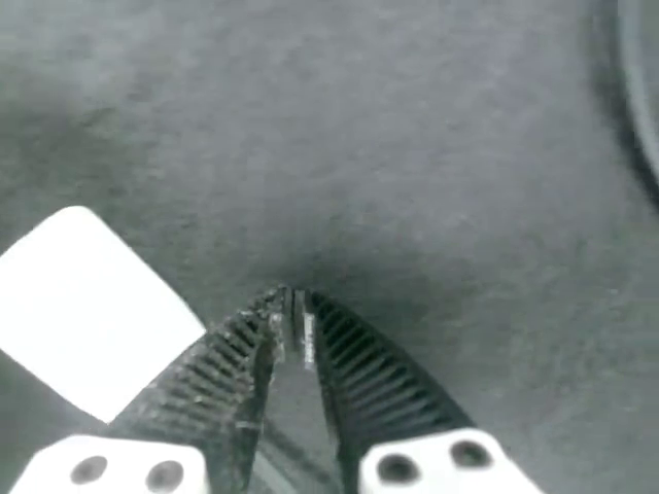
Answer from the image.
depth from camera for the white block at pixel <89, 309>
Answer in a sentence. -> Along the camera's viewing axis, the white block at pixel <89, 309> is 12.3 cm out.
Find the distance between the black table at pixel <463, 153> and the white block at pixel <89, 309>. Answer in a sentence. -> A string stretched from the black table at pixel <463, 153> to the white block at pixel <89, 309> would measure 10.2 cm.
how far away is the point at <236, 389> from the point at <336, 310>
Answer in a sentence. -> Going straight from the point at <336, 310> to the point at <236, 389> covers 3.2 cm.
Depth estimate for the black table at pixel <463, 153>, please. Answer in a sentence. -> From where the picture was taken, the black table at pixel <463, 153> is about 10.6 cm away.
Looking at this photo, what's the depth of the point at <366, 294>? Answer in a sentence. -> Along the camera's viewing axis, the point at <366, 294> is 12.0 cm out.
So how far away from us is the point at <340, 184> in this picture? Answer in a sentence. -> The camera depth at the point at <340, 184> is 10.8 cm.
Can you tell how far the point at <236, 389> is from the camera? Answer in a sentence. -> Relative to the camera, the point at <236, 389> sits at a depth of 9.1 cm.
